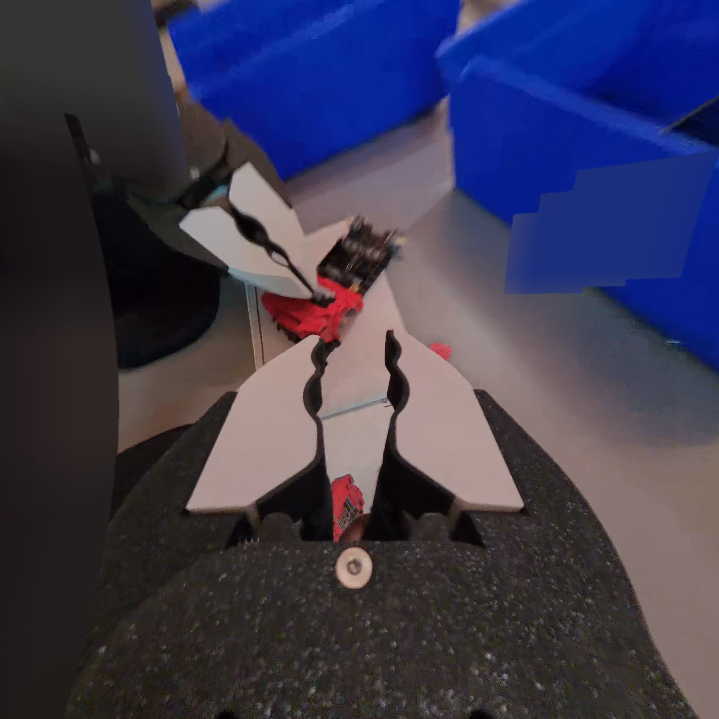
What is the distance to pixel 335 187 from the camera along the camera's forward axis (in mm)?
332

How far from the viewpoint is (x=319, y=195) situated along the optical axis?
0.33m

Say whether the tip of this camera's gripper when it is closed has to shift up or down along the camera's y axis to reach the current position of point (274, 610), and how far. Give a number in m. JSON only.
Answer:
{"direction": "down", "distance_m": 0.047}

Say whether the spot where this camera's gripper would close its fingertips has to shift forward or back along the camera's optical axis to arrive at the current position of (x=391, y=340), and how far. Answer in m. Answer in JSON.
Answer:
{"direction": "back", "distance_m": 0.024}

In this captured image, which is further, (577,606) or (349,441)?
(349,441)

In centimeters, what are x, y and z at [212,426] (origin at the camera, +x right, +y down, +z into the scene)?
(-4.0, 1.8, 8.1)

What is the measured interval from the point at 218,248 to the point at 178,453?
0.16 metres

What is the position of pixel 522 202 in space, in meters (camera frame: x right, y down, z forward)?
(0.121, -0.116, 0.224)

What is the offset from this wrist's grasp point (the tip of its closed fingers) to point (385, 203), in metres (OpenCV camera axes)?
(0.027, -0.147, 0.161)

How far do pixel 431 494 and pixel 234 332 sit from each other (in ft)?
0.83

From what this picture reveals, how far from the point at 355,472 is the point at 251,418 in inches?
5.32

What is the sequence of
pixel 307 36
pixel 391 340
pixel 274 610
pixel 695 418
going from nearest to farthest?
pixel 274 610 → pixel 391 340 → pixel 695 418 → pixel 307 36

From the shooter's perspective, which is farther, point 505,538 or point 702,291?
point 702,291

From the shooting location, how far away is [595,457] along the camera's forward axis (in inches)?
6.97

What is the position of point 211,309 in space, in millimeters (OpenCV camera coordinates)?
(-140, -48, 286)

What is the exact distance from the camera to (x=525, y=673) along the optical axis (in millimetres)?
39

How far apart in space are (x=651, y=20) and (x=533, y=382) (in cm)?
32.8

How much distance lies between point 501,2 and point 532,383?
55.9 cm

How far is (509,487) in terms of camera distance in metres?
0.07

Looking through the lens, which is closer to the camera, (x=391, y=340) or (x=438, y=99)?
(x=391, y=340)

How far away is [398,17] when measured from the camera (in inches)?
10.18

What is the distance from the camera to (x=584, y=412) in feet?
0.62

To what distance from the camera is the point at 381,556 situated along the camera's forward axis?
0.167 feet

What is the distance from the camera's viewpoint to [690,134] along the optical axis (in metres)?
0.18

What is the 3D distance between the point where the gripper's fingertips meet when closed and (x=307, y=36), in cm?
28.2

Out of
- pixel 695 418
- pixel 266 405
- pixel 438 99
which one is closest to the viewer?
pixel 266 405

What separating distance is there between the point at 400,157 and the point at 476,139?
124 millimetres
